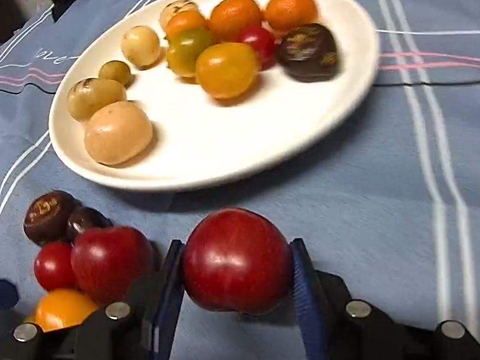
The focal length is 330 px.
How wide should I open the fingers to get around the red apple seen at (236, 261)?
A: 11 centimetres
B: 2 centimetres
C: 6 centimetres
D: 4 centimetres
D: 4 centimetres
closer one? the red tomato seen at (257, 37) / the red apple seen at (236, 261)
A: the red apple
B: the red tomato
A: the red apple
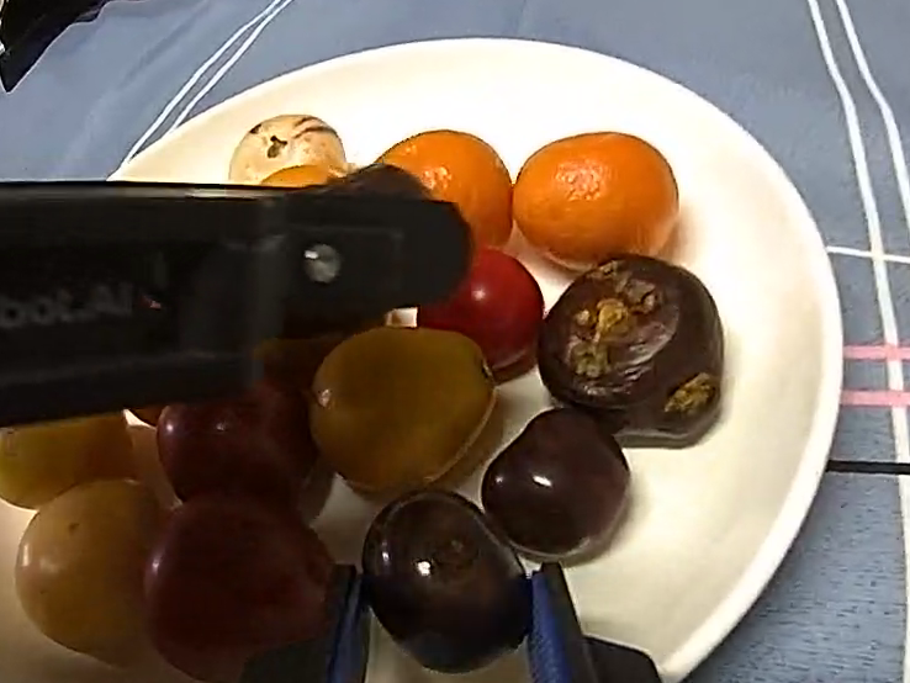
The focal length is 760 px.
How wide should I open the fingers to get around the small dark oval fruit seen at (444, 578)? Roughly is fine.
2 centimetres
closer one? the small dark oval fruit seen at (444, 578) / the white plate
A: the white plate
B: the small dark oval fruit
B: the small dark oval fruit
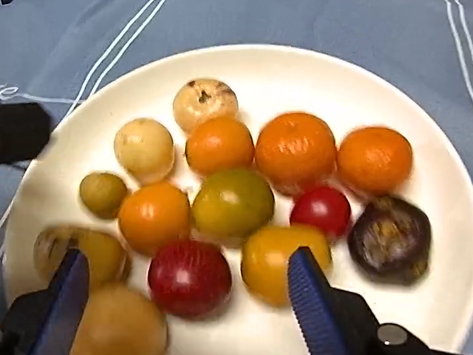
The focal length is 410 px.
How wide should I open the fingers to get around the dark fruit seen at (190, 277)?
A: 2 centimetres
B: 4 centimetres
B: 4 centimetres
